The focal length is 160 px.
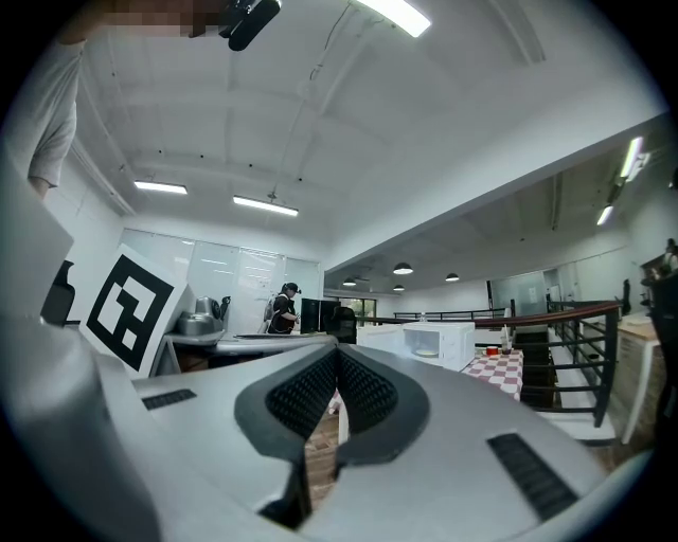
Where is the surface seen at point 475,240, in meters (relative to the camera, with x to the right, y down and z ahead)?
(4.019, -0.862, 3.905)

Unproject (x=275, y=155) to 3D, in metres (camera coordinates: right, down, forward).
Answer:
(-1.197, -2.133, 2.478)

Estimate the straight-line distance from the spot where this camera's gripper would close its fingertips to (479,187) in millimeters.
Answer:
1983

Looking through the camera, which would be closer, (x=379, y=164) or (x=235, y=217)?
(x=379, y=164)

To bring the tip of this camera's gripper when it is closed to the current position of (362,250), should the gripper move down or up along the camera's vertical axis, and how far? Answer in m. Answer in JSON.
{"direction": "up", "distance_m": 0.414}

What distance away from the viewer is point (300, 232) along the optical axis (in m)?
4.26

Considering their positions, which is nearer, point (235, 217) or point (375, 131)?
point (375, 131)

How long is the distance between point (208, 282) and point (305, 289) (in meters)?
2.32

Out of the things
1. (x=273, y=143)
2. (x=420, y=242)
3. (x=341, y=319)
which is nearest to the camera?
(x=341, y=319)

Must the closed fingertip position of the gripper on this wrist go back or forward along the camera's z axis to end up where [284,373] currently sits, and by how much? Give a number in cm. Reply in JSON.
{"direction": "back", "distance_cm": 4.0}

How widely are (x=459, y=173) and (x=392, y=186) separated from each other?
1.14 metres

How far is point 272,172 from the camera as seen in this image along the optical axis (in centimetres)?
283.9

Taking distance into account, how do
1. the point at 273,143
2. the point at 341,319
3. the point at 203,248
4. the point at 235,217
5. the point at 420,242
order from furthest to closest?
the point at 420,242 > the point at 235,217 > the point at 203,248 > the point at 273,143 > the point at 341,319

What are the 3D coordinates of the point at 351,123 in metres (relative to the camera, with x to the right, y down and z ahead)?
(0.169, -2.299, 1.984)

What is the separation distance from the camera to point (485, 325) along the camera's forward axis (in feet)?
3.01

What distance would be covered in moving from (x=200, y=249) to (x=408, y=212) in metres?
4.27

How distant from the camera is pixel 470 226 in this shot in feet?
10.96

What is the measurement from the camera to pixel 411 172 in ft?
6.68

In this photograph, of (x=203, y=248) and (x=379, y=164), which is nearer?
(x=379, y=164)

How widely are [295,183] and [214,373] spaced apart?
12.506 feet

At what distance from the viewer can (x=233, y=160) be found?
2.43m

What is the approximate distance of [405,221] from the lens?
2100mm

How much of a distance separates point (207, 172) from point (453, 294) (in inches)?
324.78

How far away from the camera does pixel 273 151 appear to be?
2409 millimetres

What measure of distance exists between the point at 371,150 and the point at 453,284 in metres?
5.51

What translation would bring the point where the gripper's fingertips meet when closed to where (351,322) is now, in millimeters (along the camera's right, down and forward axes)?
(151, 653, 1965)

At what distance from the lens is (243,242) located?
3.52 m
